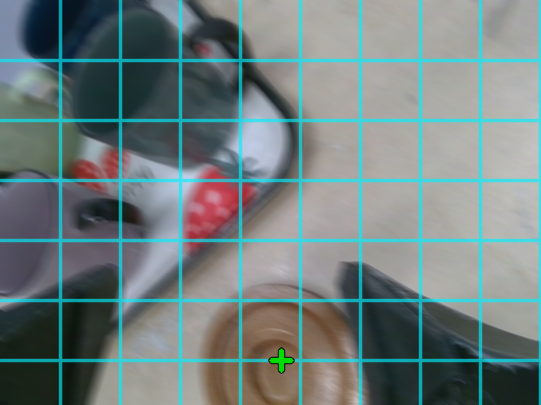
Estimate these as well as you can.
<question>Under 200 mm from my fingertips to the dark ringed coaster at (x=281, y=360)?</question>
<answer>Yes</answer>
